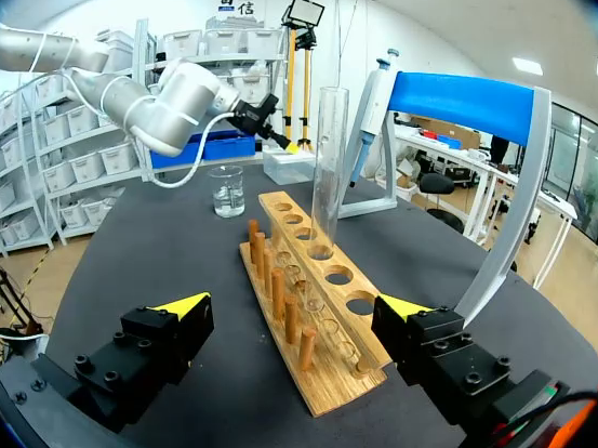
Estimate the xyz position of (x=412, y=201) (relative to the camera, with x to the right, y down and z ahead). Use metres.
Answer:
(1.292, -0.244, 2.363)

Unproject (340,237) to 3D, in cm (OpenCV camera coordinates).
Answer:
(6.6, 2.2, 36.3)

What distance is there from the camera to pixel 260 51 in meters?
1.39

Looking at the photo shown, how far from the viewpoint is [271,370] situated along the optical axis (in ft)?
0.57

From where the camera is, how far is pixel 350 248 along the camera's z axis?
337 millimetres

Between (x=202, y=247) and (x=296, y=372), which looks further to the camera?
(x=202, y=247)

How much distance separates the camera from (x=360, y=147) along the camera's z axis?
36.3 cm

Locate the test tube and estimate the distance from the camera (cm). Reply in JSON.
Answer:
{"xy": [329, 158], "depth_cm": 14.4}

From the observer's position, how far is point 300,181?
575 mm

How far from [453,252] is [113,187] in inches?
95.61

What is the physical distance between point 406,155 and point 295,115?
1793 mm

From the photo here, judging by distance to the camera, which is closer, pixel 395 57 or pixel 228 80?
pixel 395 57

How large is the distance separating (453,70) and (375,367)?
4863mm

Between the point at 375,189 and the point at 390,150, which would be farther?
the point at 375,189

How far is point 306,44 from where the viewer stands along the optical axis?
1.53 metres

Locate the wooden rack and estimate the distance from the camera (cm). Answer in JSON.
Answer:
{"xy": [318, 380], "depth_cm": 15.3}

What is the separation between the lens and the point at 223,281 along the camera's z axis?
26.8 centimetres

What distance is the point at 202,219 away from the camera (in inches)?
15.80

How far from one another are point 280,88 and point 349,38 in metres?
1.20
